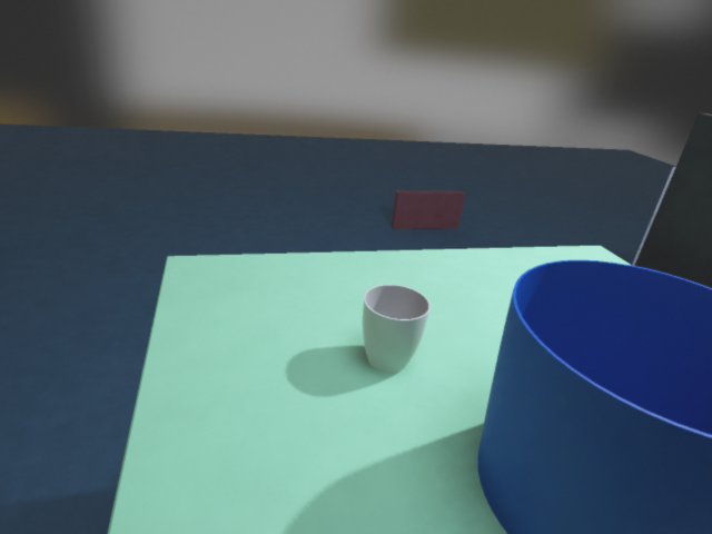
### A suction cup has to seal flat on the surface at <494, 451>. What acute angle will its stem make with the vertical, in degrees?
86

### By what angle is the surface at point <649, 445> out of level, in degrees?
88

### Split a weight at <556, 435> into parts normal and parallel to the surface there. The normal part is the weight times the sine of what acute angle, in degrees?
3

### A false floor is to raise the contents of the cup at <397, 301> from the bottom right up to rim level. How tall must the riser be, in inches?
3

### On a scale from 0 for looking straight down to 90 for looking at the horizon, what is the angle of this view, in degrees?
62

